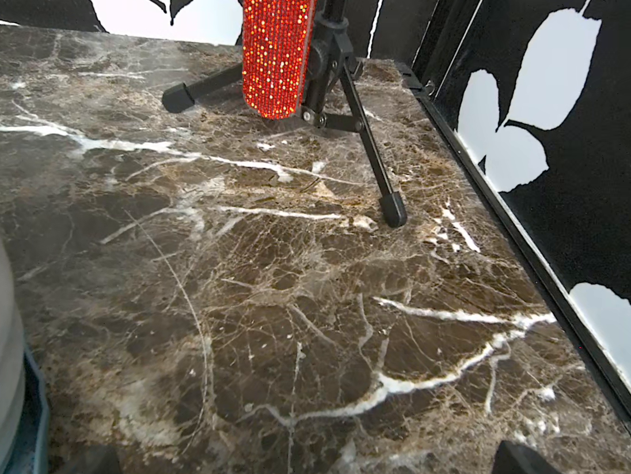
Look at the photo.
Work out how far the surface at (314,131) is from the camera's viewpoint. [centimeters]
31.3cm

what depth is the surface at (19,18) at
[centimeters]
34.5cm

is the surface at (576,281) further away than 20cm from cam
yes

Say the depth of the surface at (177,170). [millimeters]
254mm

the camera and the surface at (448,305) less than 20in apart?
yes

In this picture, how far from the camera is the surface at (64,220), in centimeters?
20.9cm

